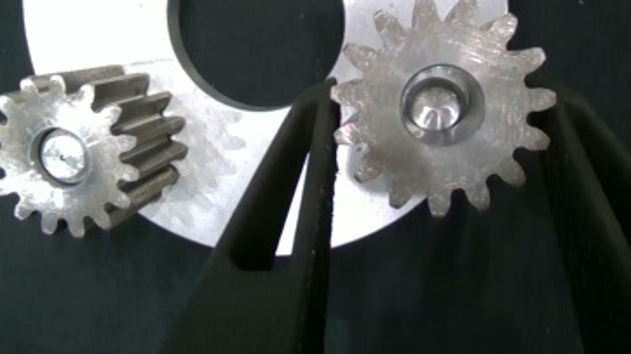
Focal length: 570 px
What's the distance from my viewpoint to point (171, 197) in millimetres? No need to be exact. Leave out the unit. 174
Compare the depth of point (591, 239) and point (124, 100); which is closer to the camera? point (591, 239)
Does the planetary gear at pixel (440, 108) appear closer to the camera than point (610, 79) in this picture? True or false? true
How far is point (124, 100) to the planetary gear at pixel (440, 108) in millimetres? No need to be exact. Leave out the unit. 86
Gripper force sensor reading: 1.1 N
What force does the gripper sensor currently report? The gripper force sensor reports 1.1 N.
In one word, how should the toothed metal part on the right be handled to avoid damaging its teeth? Carefully
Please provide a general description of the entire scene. Two silver metal gears with central holes are visible, together with a flat, pale ring-shaped plate that lies on a dark surface. Two black gripper fingers extend into the view, one on either side of the gear on the right.
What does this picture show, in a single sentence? The picture shows a black gripper positioned around one of two toothed metal gears, with a flat metallic ring on a dark surface beneath.
